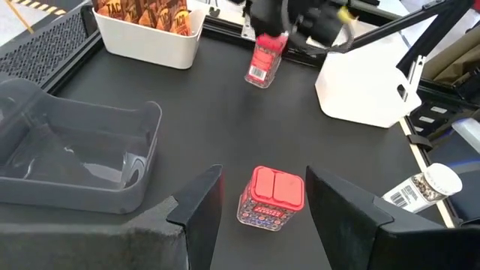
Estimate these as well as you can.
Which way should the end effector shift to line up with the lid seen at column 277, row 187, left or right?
right
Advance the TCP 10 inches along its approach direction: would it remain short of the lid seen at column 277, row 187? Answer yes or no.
no
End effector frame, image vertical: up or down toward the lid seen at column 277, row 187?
down
